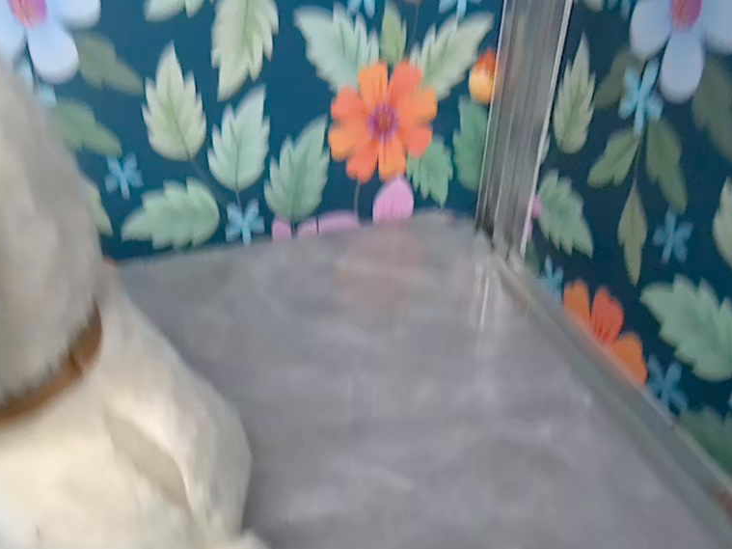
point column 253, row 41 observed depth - 18.0 inches
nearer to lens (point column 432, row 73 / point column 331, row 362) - Point column 331, row 362
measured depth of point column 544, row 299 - 20.5 inches
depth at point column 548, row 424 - 15.4 inches
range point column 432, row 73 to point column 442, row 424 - 10.2 inches
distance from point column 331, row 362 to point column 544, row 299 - 7.3 inches
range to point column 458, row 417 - 15.1 inches
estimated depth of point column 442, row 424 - 14.9 inches
